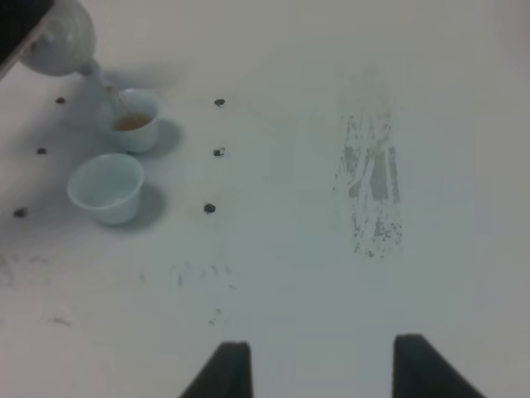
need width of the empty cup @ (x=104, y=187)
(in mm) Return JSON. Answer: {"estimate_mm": 57}
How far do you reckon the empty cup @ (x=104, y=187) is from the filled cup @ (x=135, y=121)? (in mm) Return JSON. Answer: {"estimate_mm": 74}
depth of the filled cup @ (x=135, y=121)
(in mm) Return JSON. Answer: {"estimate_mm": 505}
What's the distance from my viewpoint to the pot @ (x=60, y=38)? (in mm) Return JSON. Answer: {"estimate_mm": 470}
